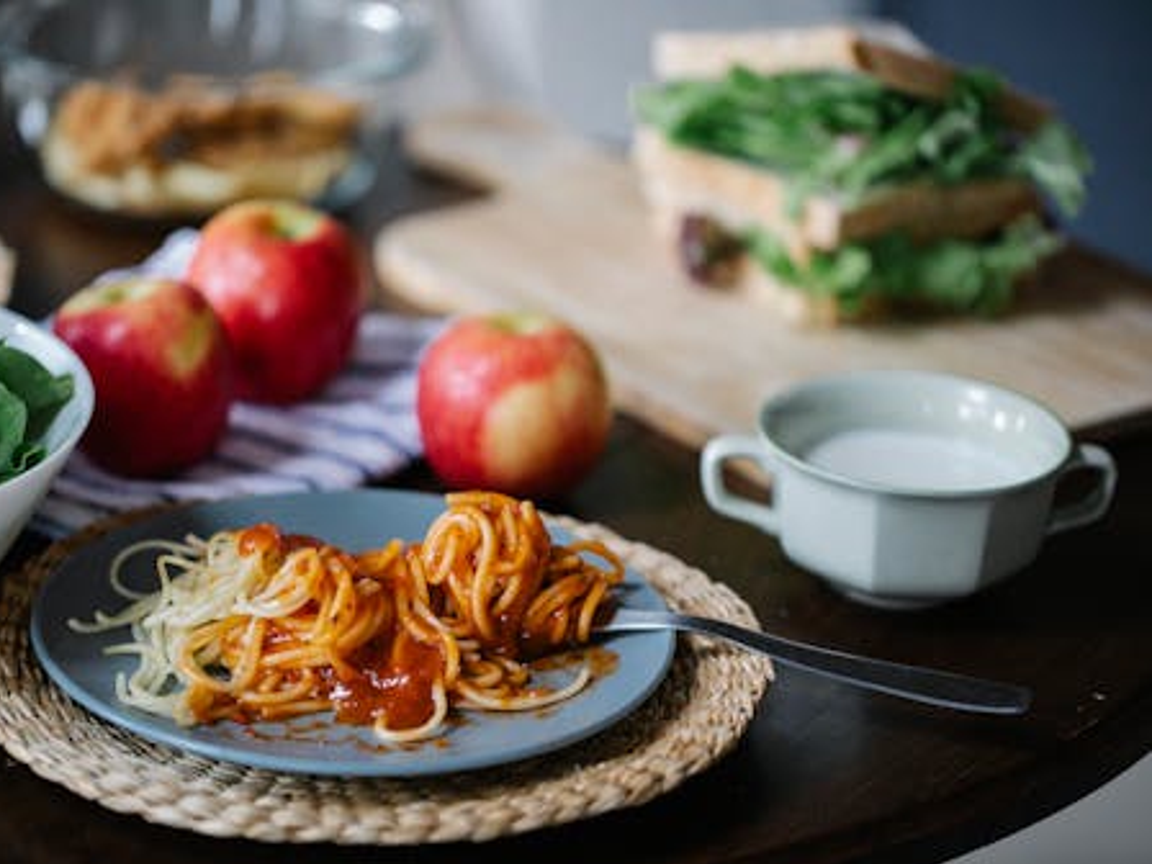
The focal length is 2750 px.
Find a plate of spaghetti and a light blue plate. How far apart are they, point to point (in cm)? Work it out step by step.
Plate of spaghetti: pixel (351, 633), depth ≈ 89.6 cm
Light blue plate: pixel (320, 731), depth ≈ 87.5 cm
Difference in the image plane ≈ 3.1 cm
Depth difference = 89.6 - 87.5 = 2.1 cm
Straight-line distance = sqrt(difference in the image plane^2 + depth difference^2) = sqrt(3.1^2 + 2.1^2) = 3.7 cm
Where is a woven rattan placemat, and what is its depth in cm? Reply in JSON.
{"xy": [371, 808], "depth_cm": 84.8}
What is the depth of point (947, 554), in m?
0.975
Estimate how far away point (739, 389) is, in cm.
123.9
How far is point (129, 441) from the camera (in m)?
1.093
